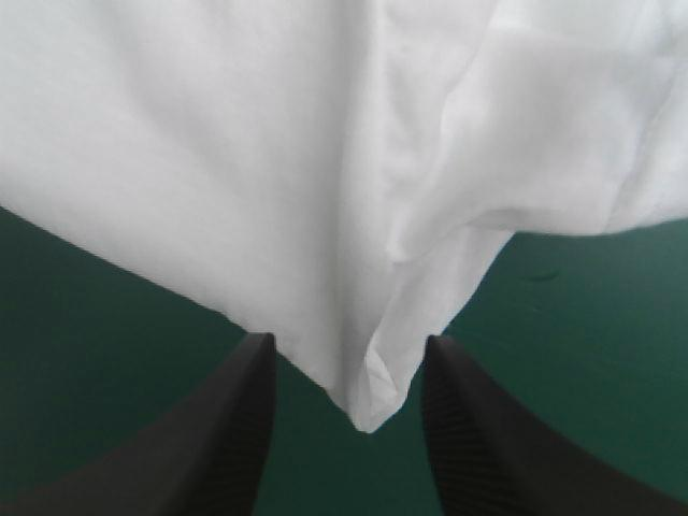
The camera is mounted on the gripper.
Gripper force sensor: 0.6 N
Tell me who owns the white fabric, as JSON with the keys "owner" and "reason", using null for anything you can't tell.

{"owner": null, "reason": "The photo doesn't show who owns the fabric."}

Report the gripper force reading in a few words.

0.6 N

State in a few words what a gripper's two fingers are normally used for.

Grasping and holding objects

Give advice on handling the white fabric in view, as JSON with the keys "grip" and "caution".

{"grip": "Pinch a fold or corner gently between the fingers", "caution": "Lift slowly so it doesn't slip or snag"}

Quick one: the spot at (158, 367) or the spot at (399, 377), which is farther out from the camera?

the spot at (158, 367)

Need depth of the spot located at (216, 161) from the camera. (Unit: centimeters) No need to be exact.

roughly 15 centimeters

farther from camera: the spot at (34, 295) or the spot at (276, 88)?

the spot at (34, 295)

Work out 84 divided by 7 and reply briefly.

12

